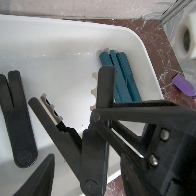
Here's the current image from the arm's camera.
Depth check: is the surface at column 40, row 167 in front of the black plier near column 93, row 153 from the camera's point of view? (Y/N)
Y
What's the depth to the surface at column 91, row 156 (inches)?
About 4.3 in.
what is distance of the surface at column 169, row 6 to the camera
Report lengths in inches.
19.1 in, roughly.
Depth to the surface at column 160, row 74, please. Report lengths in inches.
The surface at column 160, row 74 sits about 16.4 in away.
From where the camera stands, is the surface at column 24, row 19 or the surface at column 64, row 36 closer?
I'd say the surface at column 24, row 19.
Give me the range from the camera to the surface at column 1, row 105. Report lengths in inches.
I'd estimate 6.0 in.
